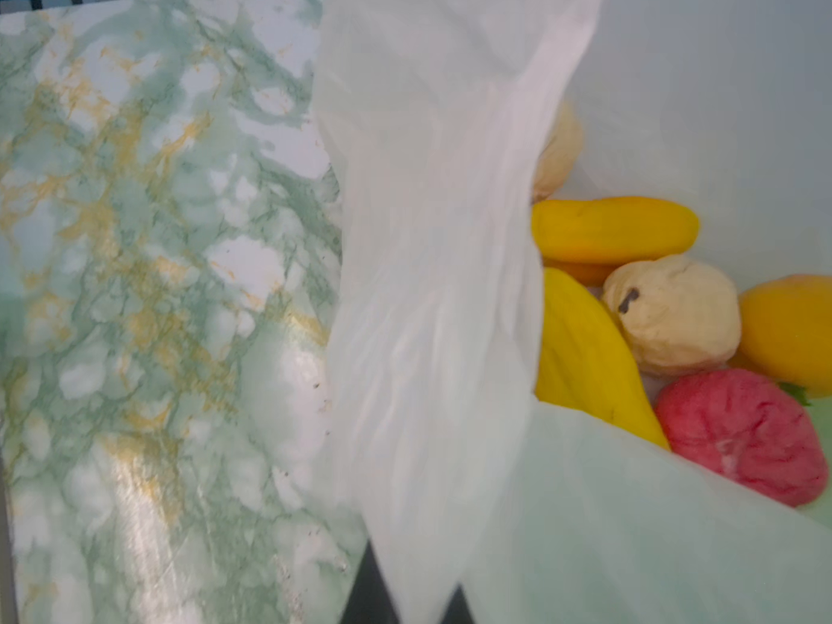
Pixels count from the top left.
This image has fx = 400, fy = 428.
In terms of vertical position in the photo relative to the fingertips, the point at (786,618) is further down.
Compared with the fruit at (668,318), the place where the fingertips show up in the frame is lower.
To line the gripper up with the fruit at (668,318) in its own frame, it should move 5.8 inches right and 0.8 inches down.
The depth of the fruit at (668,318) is 8.5 inches.
